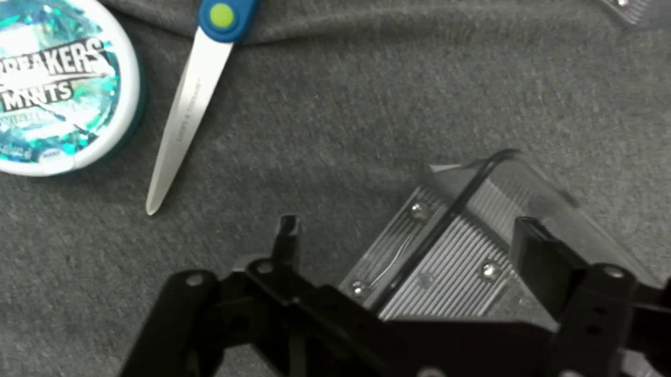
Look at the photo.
Between the scissors near (188, 110) and the surface at (531, 194), the one more in the foreground is the scissors near (188, 110).
Between the surface at (338, 321) and the tub near (455, 261), the one more in the foreground is the surface at (338, 321).
Between the table near (368, 100) and the surface at (87, 144), the one more in the foreground is the surface at (87, 144).
Between the surface at (126, 122) and the surface at (303, 69), the one more in the foreground is the surface at (126, 122).
In camera coordinates, the surface at (265, 236) has a depth of 19.4 cm.
In camera coordinates, the surface at (512, 65) has a depth of 20.8 cm.
